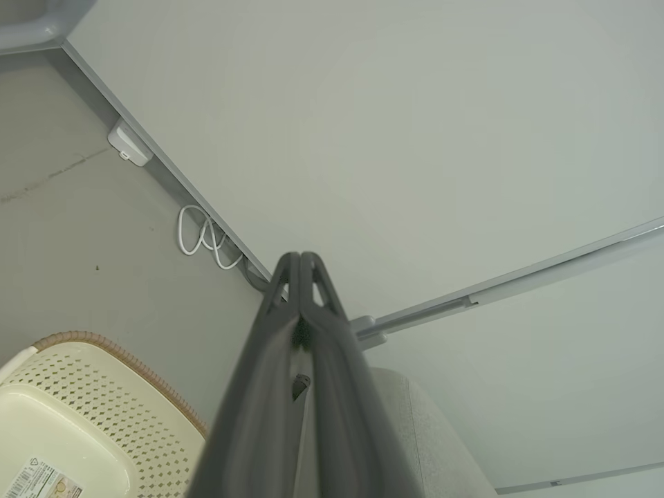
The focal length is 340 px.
How far away from the viewer does point (443,39) sit?
A: 573mm B: 278mm
A: 573mm
Point (617,89) is how far from the camera?
A: 601mm B: 1260mm
A: 601mm
What depth would a depth sensor at the camera report for point (291,95)?
A: 634mm B: 157mm C: 316mm
A: 634mm
what depth is point (107,259) at
A: 346mm B: 578mm C: 207mm
B: 578mm
Point (107,259) from point (617,89), distance?
A: 523mm B: 3287mm C: 1781mm D: 965mm
D: 965mm
I wonder if point (489,109) is further away from the camera than point (43,365).
A: Yes B: No
A: Yes
Is point (79,450) out past 230mm from the camera?
A: No B: Yes
B: Yes
